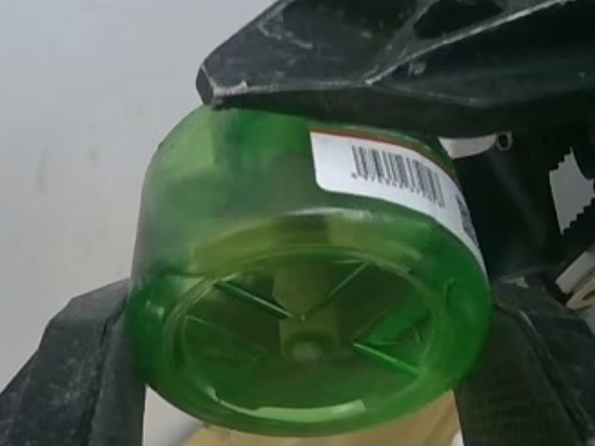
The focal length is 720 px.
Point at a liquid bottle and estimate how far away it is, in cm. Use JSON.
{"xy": [294, 301], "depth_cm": 8.2}
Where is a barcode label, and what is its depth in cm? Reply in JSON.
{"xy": [390, 169], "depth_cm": 8.1}
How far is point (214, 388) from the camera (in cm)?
9.0
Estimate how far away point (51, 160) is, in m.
0.294
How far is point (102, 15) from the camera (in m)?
0.296
